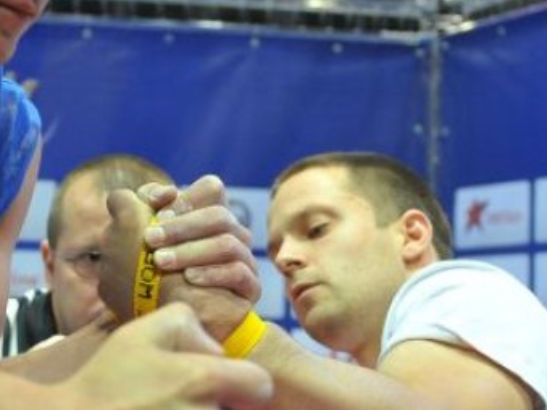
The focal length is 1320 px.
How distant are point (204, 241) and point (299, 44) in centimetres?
328

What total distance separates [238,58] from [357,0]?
458mm

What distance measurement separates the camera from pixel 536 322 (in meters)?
1.81

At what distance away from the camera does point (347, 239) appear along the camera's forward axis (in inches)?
93.9

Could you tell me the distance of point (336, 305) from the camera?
7.74 feet

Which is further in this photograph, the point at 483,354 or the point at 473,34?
the point at 473,34

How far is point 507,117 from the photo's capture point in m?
4.30

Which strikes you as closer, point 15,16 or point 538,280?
point 15,16

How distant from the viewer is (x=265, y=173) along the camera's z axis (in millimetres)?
4406

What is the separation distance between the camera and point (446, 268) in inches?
75.6

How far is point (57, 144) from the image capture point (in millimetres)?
4210

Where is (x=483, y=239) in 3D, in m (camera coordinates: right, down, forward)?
(0.70, 0.12, 4.41)

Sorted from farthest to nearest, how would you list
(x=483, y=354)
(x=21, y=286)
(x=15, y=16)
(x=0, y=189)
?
(x=21, y=286)
(x=483, y=354)
(x=0, y=189)
(x=15, y=16)

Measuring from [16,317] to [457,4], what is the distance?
1.87m

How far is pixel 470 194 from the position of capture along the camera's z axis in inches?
176

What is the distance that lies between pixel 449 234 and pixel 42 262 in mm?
1894

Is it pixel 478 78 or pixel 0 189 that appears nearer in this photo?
pixel 0 189

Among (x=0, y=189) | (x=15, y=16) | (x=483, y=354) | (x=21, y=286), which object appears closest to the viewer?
(x=15, y=16)

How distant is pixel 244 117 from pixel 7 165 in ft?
10.2

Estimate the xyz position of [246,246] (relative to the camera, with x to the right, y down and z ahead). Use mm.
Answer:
(-26, 39, 1262)

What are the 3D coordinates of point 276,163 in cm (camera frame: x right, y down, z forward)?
(1, -14, 441)

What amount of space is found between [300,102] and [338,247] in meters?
2.10

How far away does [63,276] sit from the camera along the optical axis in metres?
3.39
